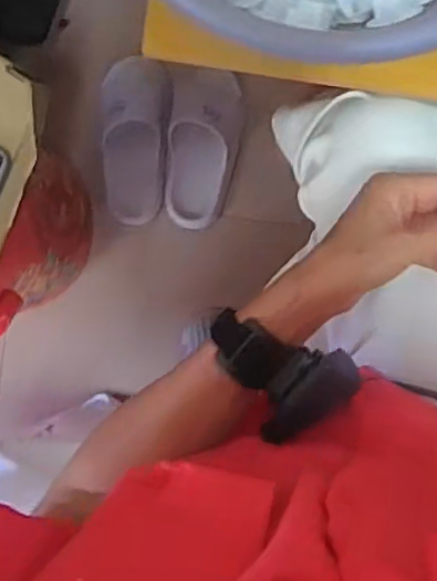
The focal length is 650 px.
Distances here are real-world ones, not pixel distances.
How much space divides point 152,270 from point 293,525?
0.781 metres

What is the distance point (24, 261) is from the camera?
0.679m

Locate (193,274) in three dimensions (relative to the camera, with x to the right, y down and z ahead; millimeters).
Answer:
(-40, -26, 1041)

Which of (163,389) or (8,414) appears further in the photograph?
(8,414)

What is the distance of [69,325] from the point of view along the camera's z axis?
0.988m

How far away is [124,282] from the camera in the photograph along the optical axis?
1010 millimetres

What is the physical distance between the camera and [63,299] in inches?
38.32

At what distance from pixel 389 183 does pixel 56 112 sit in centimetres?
64.6

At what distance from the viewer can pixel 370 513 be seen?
306 millimetres

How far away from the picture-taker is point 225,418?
1.345ft

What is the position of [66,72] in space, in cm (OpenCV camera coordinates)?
(-21.4, -31.0, 93.3)

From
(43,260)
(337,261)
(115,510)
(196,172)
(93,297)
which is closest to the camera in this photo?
(115,510)

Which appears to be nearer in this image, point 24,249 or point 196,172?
point 24,249

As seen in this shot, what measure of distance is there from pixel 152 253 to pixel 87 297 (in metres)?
0.117

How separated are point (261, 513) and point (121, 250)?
2.423 ft

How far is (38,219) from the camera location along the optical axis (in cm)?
69.7

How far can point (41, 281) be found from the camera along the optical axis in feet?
2.493

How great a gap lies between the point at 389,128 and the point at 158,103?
1.696ft

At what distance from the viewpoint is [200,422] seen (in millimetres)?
403

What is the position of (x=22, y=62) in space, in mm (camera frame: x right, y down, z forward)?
(-261, -305, 883)

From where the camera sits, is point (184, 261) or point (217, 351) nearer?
point (217, 351)

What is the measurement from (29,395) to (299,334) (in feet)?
2.245

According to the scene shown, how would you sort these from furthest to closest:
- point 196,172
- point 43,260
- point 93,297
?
1. point 93,297
2. point 196,172
3. point 43,260
